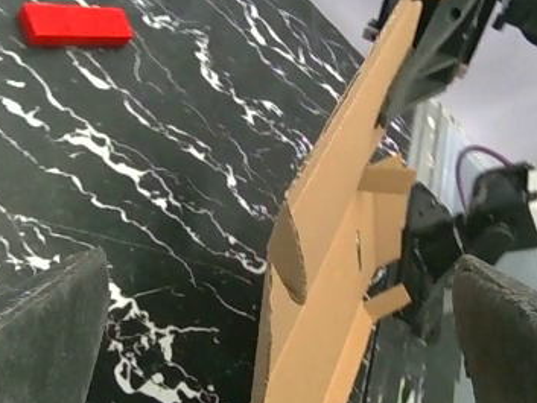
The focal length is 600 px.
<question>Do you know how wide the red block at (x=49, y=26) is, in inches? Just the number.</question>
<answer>1.3</answer>
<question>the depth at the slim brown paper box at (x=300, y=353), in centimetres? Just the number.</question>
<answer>37.8</answer>
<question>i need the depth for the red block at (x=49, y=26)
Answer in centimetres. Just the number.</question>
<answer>43.5</answer>
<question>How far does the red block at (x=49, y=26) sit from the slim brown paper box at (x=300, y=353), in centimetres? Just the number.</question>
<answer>29.5</answer>
